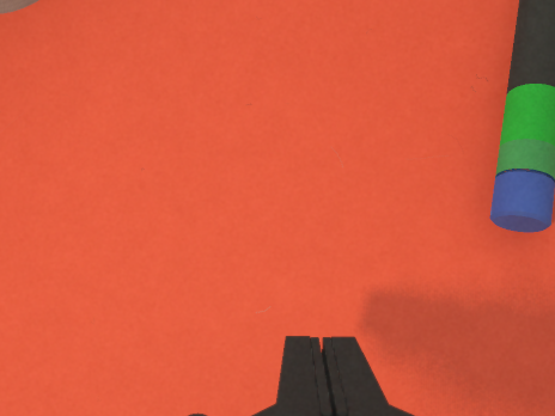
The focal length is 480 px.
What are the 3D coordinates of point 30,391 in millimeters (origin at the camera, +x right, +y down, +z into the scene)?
(-84, 62, 165)

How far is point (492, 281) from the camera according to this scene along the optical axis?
0.463ft

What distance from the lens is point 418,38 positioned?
17.5 centimetres

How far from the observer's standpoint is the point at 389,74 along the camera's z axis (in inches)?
6.80

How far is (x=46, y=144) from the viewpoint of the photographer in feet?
0.66

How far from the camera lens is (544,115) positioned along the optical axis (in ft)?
0.45

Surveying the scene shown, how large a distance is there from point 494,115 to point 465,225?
0.131 ft

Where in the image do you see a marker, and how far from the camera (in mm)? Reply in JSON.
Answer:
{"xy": [537, 74], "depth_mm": 142}

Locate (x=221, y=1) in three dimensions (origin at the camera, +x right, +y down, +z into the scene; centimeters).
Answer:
(-2.4, -8.9, 20.4)

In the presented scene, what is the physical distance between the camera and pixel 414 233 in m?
0.15

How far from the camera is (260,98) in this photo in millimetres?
183

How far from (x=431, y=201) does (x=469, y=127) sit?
0.03 m

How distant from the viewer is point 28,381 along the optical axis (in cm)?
16.6
